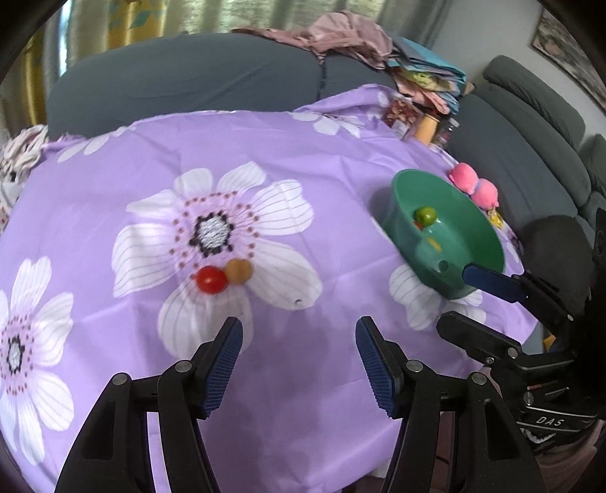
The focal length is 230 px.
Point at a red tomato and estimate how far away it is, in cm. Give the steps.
Location: (211, 280)
Opposite edges: (203, 267), (219, 293)
Apparent size = sqrt((219 - 203)^2 + (293 - 267)^2) = 31 px
Physical size: about 2.7 cm
Distance = focal length * physical size / apparent size = 230 * 2.7 / 31 = 20.0 cm
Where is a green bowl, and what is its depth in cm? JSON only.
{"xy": [464, 233], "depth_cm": 32.9}
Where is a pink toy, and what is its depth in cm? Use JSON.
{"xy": [461, 175], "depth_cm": 51.4}
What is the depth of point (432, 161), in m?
0.603
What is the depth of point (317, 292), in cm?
23.6
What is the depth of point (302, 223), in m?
0.265
